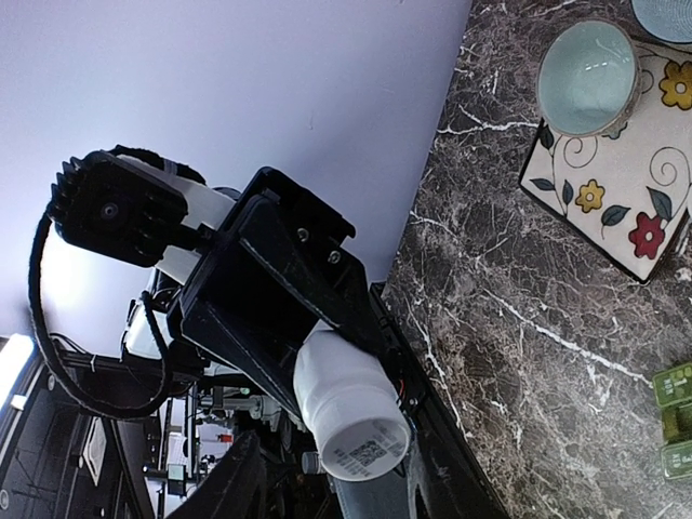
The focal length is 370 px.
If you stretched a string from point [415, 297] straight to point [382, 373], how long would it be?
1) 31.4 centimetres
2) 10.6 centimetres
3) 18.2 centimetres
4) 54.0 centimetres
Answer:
4
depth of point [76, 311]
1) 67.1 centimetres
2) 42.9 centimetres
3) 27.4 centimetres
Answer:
1
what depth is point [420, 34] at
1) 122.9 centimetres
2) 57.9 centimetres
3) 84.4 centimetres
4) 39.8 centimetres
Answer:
2
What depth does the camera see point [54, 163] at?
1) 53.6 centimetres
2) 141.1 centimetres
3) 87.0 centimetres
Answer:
1
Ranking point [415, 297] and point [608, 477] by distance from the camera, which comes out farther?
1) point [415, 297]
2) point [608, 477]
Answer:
1
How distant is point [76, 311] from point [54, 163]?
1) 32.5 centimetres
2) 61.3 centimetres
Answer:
1
